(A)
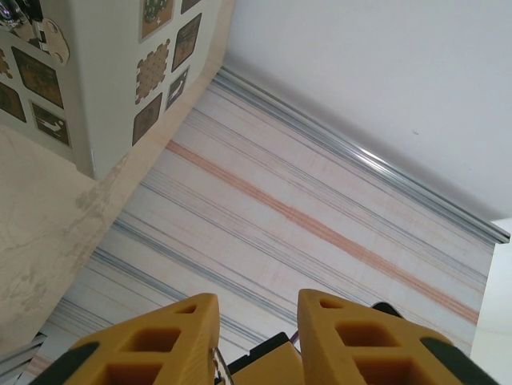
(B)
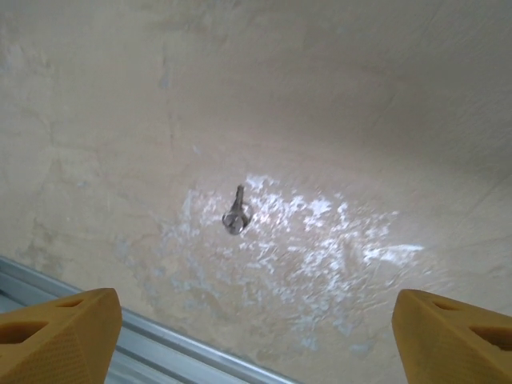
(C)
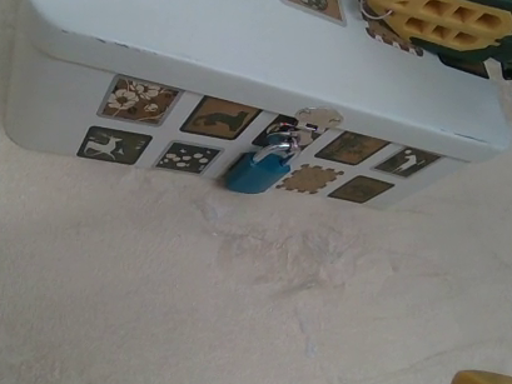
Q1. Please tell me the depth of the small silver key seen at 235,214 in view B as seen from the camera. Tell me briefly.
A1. Roughly 19.2 centimeters from the viewpoint.

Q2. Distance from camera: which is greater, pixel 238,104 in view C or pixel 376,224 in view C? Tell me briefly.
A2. The farther one is pixel 376,224 in view C.

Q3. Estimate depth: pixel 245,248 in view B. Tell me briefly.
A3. Its depth is about 19.5 centimeters.

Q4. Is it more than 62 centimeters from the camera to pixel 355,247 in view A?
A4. yes

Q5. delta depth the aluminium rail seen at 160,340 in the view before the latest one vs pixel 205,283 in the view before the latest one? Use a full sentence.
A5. The aluminium rail seen at 160,340 in the view before the latest one is farther by 3.3 centimeters.

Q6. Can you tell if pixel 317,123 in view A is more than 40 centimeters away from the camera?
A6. yes

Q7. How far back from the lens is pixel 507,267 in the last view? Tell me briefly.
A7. About 37.4 centimeters.

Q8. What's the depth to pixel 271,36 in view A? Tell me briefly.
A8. I'd say 75.1 centimeters.

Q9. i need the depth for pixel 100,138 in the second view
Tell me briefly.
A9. Around 21.9 centimeters.

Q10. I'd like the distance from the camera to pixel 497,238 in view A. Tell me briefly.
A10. Approximately 93.0 centimeters.

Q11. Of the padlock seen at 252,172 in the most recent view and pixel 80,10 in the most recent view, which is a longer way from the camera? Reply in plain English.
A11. Farther: the padlock seen at 252,172 in the most recent view

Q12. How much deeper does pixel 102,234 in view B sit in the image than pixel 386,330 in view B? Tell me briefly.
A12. The gap is 6.9 centimeters.

